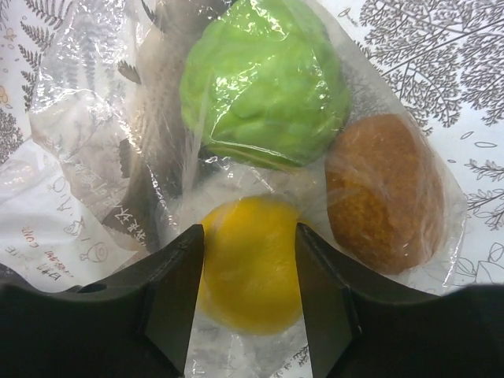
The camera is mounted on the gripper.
Imagine a barrier running down the left edge of the frame. Which would be nearer to it sideways, the brown fruit at (x=386, y=201) or the yellow fruit at (x=249, y=287)?
=> the yellow fruit
With x increasing toward the image's left edge, which of the brown fruit at (x=386, y=201) or the green fruit at (x=264, y=94) has the smaller x?
=> the brown fruit
